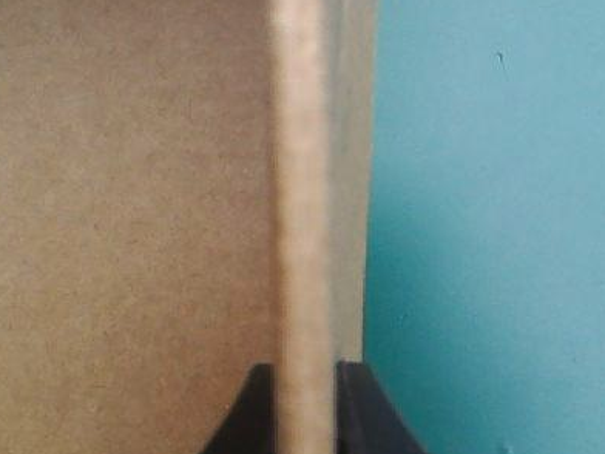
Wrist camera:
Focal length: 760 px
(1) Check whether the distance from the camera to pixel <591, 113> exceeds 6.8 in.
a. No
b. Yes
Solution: b
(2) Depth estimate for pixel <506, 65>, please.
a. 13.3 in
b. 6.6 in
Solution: a
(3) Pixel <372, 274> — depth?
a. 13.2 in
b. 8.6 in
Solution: a
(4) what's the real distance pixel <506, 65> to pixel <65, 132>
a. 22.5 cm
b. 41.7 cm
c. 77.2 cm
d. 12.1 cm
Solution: a
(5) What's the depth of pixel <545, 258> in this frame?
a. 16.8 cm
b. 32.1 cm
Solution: b
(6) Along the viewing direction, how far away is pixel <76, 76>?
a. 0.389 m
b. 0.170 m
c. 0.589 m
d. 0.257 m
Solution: b
